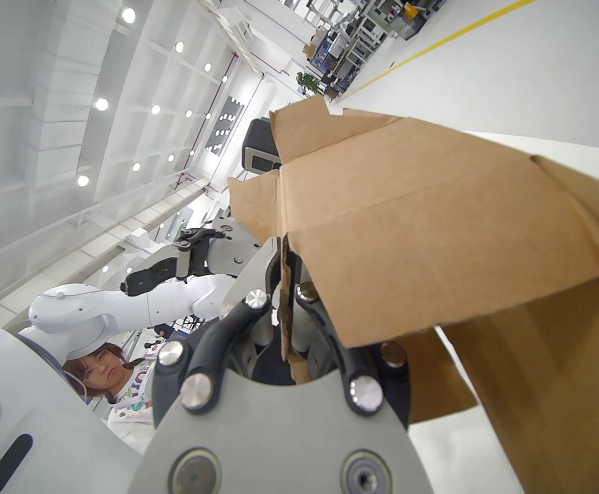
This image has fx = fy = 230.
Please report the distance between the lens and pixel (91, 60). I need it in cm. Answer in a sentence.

Looking through the camera, pixel (91, 60) is about 289.2 centimetres away.

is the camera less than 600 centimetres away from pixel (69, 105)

Yep.

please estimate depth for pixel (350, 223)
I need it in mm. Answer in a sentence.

Pixel (350, 223) appears at a camera distance of 75 millimetres.

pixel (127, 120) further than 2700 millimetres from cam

Yep.

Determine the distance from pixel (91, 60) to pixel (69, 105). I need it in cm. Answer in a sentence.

The distance of pixel (91, 60) from pixel (69, 105) is about 74.8 centimetres.

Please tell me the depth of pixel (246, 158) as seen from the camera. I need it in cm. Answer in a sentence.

The camera is separated from pixel (246, 158) by 17.9 centimetres.

